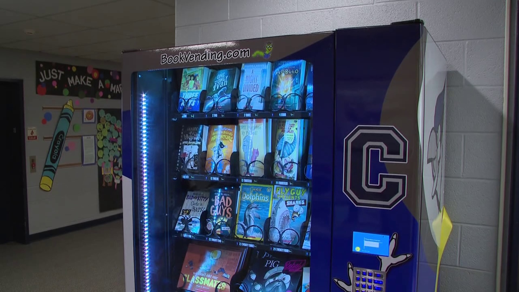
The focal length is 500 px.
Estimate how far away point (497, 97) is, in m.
1.867
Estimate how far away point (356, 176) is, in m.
1.458
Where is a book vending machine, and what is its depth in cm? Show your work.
Pixel: (285, 163)
Edges: (124, 187), (443, 140)
Size in pixels = √((443 - 124)² + (187 - 140)²) = 322 px
Actual size ≈ 113.1 cm
Distance from the camera = focal length · actual size / size in pixels = 500 · 113.1 / 322 = 175.6 cm
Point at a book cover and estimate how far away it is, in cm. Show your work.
Pixel: (287, 148)
Edges: (285, 179), (289, 119)
Size in pixels = √((289 - 285)² + (179 - 119)²) = 60 px
Actual size ≈ 21.4 cm
Distance from the camera = focal length · actual size / size in pixels = 500 · 21.4 / 60 = 178.3 cm
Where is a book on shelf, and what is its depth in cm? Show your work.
Pixel: (288, 214)
Edges: (283, 243), (293, 186)
Size in pixels = √((293 - 283)² + (243 - 186)²) = 58 px
Actual size ≈ 20.6 cm
Distance from the camera = focal length · actual size / size in pixels = 500 · 20.6 / 58 = 177.6 cm
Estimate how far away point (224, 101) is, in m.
1.864
